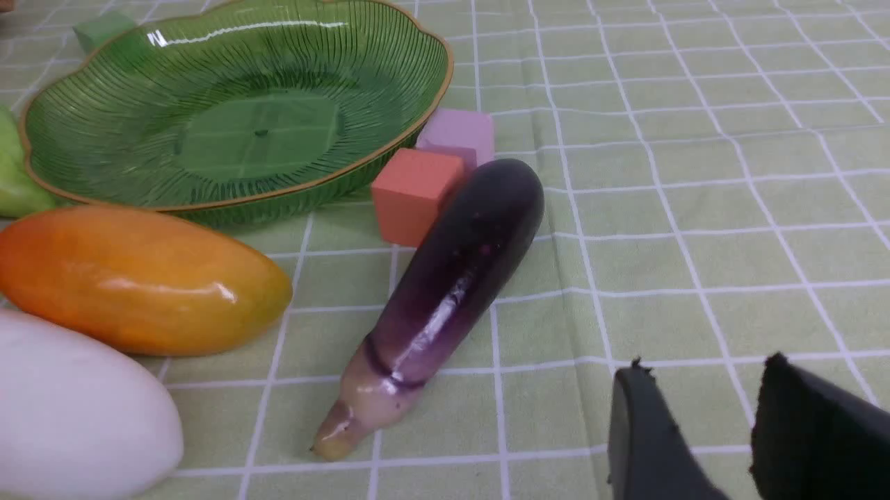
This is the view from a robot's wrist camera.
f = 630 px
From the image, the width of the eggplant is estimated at 4 centimetres.
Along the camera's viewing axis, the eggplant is 26 centimetres out.
